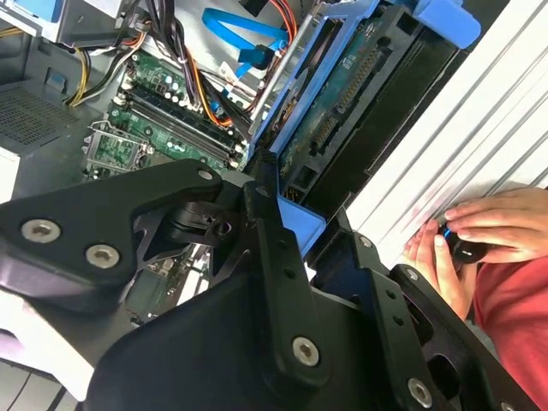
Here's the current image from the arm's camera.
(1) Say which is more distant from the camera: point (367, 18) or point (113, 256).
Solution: point (367, 18)
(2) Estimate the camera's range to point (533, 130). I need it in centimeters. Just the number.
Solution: 41.7
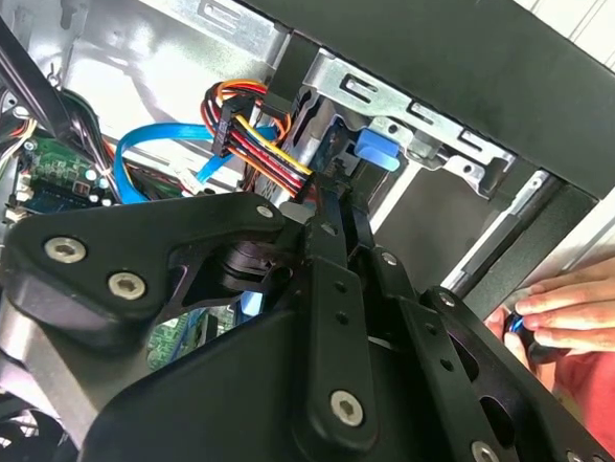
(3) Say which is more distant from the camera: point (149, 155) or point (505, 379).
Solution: point (149, 155)
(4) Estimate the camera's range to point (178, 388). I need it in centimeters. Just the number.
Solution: 6.2
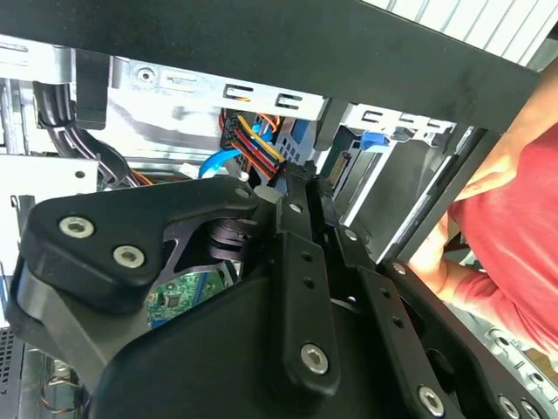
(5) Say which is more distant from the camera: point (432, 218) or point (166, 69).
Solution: point (432, 218)
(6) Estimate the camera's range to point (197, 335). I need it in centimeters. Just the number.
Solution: 6.5
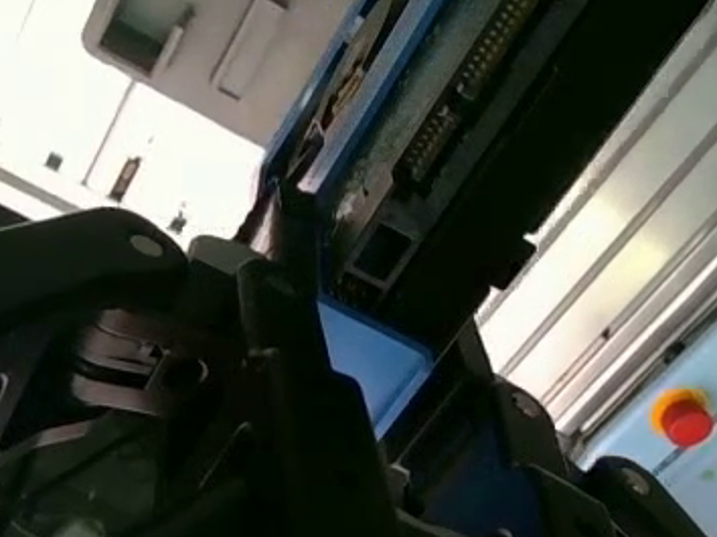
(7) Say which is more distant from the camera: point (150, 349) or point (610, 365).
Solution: point (610, 365)
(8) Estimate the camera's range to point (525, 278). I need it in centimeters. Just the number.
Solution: 51.8
